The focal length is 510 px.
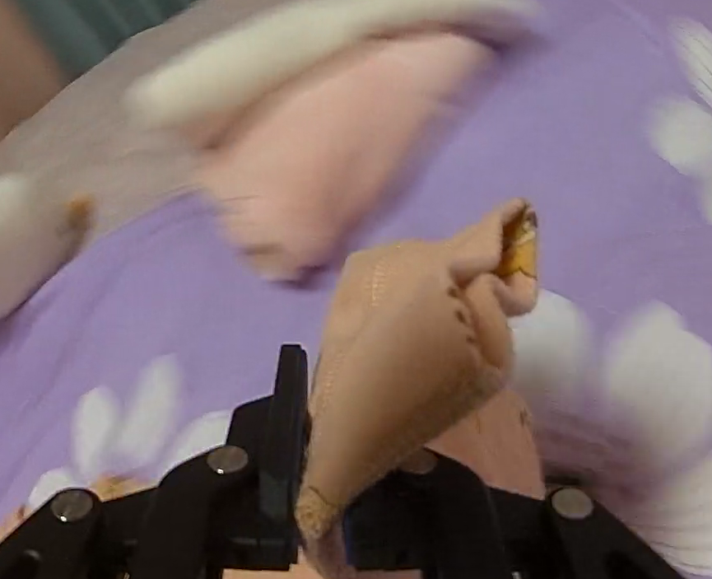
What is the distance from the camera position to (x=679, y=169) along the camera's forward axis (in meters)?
0.320

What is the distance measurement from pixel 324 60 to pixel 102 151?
1.450 ft

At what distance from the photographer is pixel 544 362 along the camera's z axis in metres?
0.290

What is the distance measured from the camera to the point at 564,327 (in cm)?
29.8

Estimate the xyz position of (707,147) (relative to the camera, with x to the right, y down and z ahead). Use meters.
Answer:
(0.281, -0.102, 0.318)

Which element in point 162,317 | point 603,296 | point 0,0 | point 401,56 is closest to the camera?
point 603,296

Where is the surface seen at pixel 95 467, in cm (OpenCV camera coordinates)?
(-21.0, 15.2, 35.9)

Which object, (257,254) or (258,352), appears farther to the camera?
(258,352)

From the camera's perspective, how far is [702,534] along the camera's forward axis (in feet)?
0.624

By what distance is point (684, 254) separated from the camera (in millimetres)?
288

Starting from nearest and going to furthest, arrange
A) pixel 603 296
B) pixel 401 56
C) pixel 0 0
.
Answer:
1. pixel 603 296
2. pixel 401 56
3. pixel 0 0

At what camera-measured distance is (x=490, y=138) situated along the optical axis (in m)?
0.356

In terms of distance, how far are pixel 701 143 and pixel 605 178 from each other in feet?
0.322

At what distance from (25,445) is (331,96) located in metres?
0.419

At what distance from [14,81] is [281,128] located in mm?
1052

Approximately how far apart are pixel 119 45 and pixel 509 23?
933 mm

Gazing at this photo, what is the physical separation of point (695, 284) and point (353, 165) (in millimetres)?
242

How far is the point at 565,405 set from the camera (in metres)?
0.269

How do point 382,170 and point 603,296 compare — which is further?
point 382,170

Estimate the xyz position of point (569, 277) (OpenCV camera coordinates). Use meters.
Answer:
(0.141, -0.006, 0.313)

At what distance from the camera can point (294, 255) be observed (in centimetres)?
32.7

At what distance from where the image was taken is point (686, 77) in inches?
12.90
